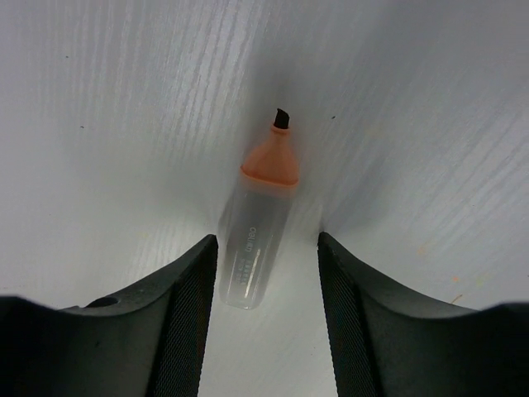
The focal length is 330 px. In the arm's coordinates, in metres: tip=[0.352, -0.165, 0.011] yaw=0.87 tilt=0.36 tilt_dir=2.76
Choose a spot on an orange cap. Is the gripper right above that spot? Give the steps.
Orange cap: pixel (270, 165)
Going straight down, the gripper lands at: (265, 240)
Error right in the image ~ 0.003 m
Error up in the image ~ 0.039 m
Image right, in the arm's axes = (cos(yaw), sin(yaw)) = (cos(0.87), sin(0.87)) = (0.645, 0.764)
Image up, in the arm's axes = (-sin(yaw), cos(yaw)) = (-0.764, 0.645)
Move = error right * image right + error up * image up = 0.003 * (0.645, 0.764) + 0.039 * (-0.764, 0.645) = (-0.028, 0.027) m
Target = tip + move = (0.352, -0.165) + (-0.028, 0.027) = (0.324, -0.138) m
Distance to move = sqrt((-0.028)**2 + 0.027**2) = 0.039 m
Lined up (within 0.02 m)? 0.039 >= 0.02, so no
